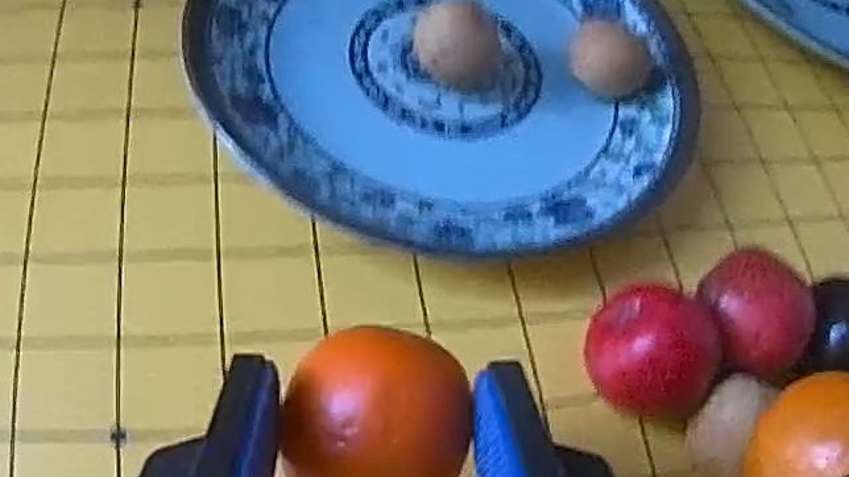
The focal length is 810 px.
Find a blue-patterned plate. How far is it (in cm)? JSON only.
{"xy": [303, 8], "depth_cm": 23.8}
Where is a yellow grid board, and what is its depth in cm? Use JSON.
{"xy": [32, 264], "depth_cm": 18.1}
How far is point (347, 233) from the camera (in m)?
0.18
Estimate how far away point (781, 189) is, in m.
0.23
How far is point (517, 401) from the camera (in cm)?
10.7
